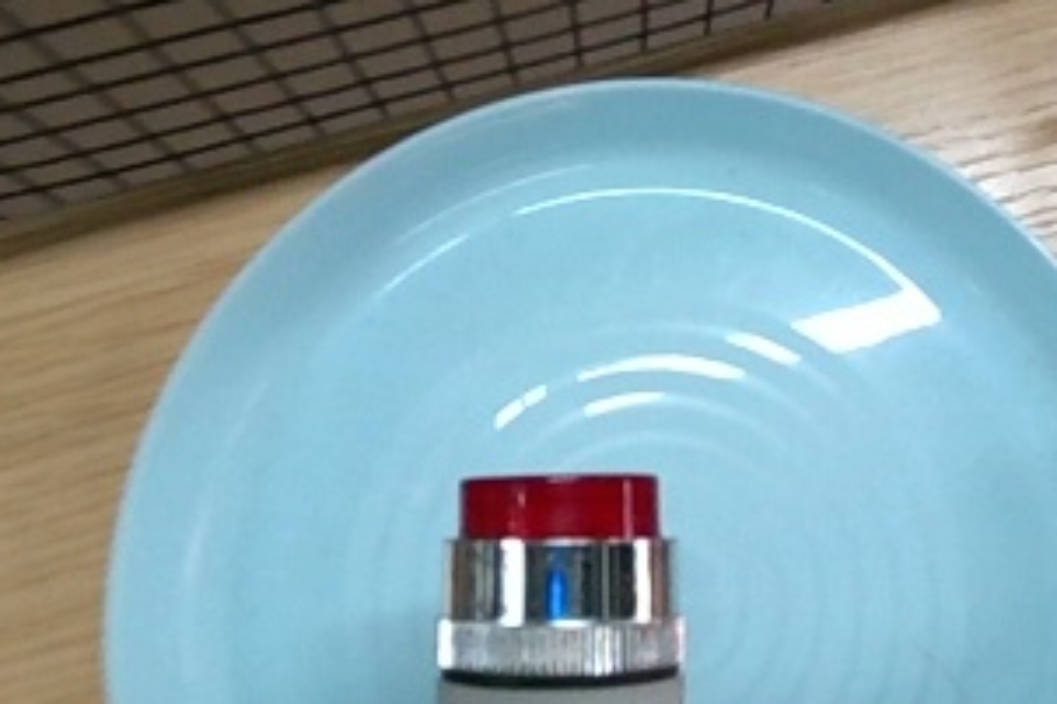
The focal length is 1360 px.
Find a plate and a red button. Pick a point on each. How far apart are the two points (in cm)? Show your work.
Plate: at (733, 292), depth ~ 24.0 cm
Red button: at (586, 502), depth ~ 15.8 cm
Difference in the image plane ~ 3.4 cm
Depth difference = 24.0 - 15.8 = 8.2 cm
Total distance = sqrt(difference in the image plane**2 + depth difference**2) = sqrt(3.4**2 + 8.2**2) = 8.9 cm
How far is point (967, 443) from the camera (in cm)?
23.7
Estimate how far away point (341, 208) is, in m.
0.231
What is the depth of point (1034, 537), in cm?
23.3
